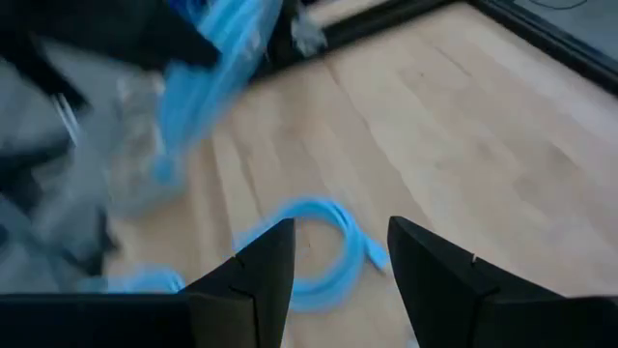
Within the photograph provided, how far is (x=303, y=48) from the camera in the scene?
0.573 metres

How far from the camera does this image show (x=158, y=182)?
17.96 inches

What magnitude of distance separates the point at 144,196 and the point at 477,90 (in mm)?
516

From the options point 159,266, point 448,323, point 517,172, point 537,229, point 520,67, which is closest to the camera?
point 448,323

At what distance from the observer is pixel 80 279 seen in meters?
0.431

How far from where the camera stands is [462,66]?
0.498 meters

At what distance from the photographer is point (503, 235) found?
0.337 metres

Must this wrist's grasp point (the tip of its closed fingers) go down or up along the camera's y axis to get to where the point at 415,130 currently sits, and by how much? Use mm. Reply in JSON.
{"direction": "up", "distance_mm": 83}

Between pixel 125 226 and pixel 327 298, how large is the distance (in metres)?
0.331

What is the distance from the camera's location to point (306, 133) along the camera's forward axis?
49.1 cm

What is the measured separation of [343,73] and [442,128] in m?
0.209

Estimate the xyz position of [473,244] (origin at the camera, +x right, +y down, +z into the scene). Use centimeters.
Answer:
(17.8, 7.4, 33.9)

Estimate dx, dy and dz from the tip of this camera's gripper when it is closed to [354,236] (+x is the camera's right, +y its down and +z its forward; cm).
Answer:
(4.0, 5.1, 24.9)

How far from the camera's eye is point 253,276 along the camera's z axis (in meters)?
0.063

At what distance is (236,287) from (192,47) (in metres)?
0.137

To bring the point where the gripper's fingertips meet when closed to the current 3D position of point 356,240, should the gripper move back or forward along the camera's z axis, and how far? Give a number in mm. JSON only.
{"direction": "forward", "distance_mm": 248}

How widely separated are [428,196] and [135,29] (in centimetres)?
34.3

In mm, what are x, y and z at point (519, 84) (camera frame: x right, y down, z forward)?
(304, -133, 450)

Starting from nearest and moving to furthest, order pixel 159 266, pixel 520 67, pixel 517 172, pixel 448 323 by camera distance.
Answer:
pixel 448 323, pixel 517 172, pixel 159 266, pixel 520 67

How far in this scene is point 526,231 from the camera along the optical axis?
33.3cm

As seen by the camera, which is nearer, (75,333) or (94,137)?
(75,333)

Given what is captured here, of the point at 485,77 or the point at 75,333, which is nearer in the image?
the point at 75,333

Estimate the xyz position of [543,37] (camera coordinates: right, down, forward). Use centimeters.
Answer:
(35.5, -21.1, 46.9)

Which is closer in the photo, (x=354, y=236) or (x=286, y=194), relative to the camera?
(x=354, y=236)

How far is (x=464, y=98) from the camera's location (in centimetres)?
45.8

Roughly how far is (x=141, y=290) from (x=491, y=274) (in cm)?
42.8

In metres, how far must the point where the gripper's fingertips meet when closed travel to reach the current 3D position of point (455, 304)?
0.049
